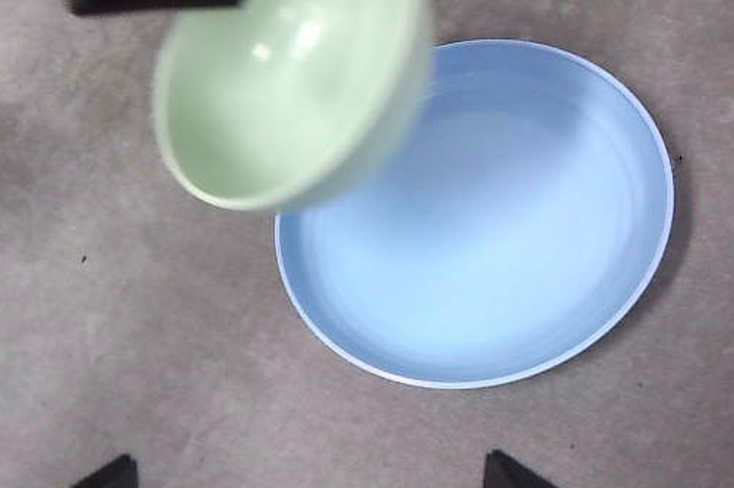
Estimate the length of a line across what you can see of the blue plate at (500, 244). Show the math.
Actual size ≈ 19.4 cm
Edges: (357, 364), (622, 84)
Size in the image = √((622 − 357)² + (364 − 84)²) = 386 px
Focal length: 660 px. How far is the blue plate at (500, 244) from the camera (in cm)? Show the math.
Depth = focal length × actual size ÷ size in the image = 660 × 19.4 ÷ 386 = 33.2 cm
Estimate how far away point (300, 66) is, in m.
0.33
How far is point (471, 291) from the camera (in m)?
0.34
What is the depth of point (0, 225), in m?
0.47
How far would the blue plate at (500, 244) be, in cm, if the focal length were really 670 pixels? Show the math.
Depth = focal length × actual size ÷ size in the image = 670 × 19.4 ÷ 386 = 33.7 cm
